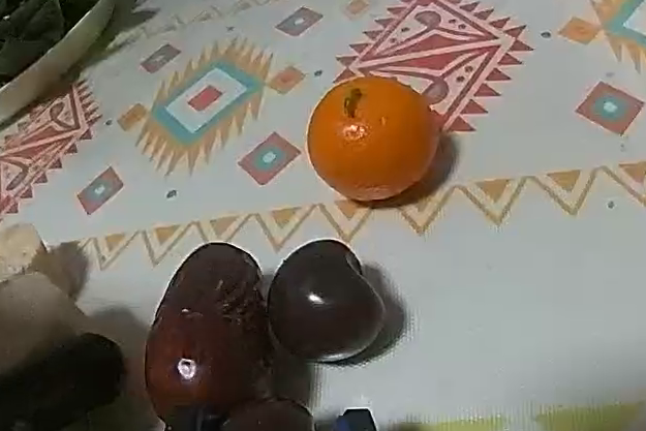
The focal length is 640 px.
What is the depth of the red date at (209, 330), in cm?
14.6
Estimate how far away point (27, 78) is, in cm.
30.4
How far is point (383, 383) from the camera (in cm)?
14.7
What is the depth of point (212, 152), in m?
0.230
